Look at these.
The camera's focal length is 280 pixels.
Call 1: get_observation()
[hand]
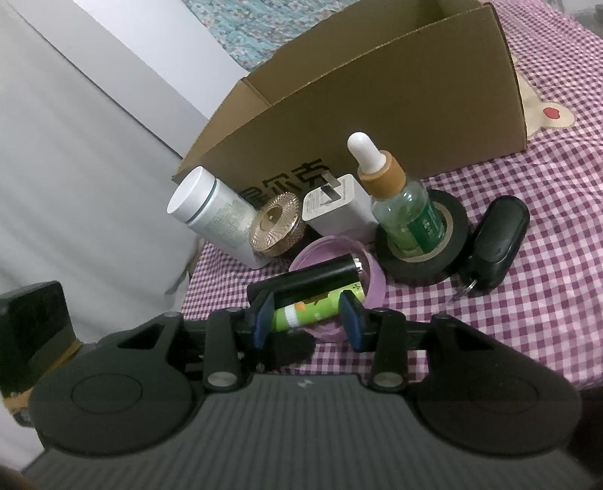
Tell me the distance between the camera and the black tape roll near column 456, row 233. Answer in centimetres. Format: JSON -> {"result_cm": 15.4}
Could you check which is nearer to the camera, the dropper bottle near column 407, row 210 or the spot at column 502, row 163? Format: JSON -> {"result": "dropper bottle near column 407, row 210"}
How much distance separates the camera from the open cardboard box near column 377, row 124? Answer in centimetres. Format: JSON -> {"result_cm": 18.1}
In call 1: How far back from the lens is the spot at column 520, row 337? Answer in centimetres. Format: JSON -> {"result_cm": 12.0}
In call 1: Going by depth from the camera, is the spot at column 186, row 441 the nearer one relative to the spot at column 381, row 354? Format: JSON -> {"result": true}
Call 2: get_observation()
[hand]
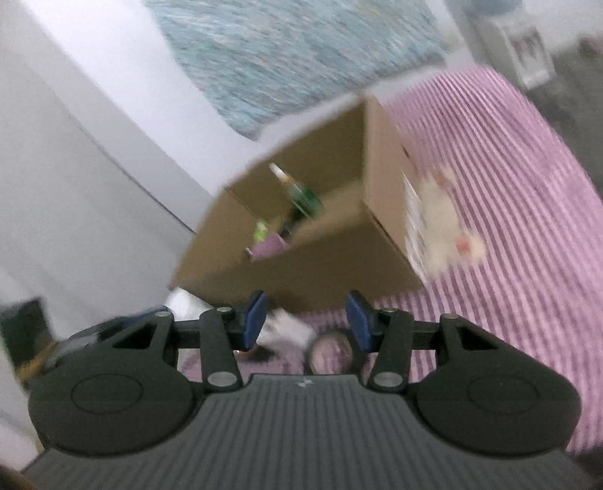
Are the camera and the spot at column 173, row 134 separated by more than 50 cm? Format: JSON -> {"result": true}
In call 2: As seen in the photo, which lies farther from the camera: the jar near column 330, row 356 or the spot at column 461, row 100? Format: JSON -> {"result": "spot at column 461, row 100"}
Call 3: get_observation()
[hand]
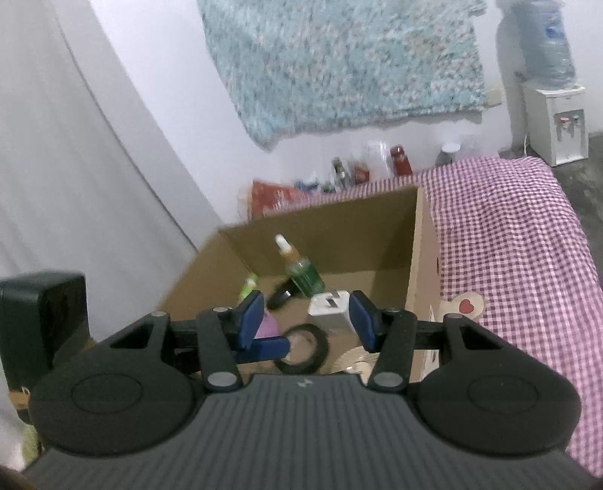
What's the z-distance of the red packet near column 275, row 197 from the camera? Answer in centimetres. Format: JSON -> {"result_cm": 127.0}
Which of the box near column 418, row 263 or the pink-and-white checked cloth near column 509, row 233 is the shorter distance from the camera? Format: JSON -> {"result": "box"}
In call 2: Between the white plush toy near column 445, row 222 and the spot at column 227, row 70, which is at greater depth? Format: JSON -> {"result": "spot at column 227, row 70"}
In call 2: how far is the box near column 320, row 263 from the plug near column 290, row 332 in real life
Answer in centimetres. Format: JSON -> {"result_cm": 7.3}
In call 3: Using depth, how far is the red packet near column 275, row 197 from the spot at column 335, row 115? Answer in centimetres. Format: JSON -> {"result_cm": 53.2}
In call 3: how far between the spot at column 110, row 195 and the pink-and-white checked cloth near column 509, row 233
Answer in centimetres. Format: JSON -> {"result_cm": 136.9}
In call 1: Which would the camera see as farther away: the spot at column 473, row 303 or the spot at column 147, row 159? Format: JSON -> {"result": "spot at column 147, row 159"}
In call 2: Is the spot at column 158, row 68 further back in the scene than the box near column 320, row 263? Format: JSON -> {"result": true}
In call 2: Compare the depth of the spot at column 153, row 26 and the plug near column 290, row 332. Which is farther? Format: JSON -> {"result": "spot at column 153, row 26"}
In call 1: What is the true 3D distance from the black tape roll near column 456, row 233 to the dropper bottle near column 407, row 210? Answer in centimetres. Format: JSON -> {"result_cm": 4.4}
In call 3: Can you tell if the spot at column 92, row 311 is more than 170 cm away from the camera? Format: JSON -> {"result": false}
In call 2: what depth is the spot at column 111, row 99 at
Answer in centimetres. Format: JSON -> {"result_cm": 89.5}
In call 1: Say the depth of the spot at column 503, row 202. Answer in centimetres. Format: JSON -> {"result_cm": 13.7}
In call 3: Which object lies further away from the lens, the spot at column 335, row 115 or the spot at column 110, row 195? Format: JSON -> {"result": "spot at column 335, row 115"}
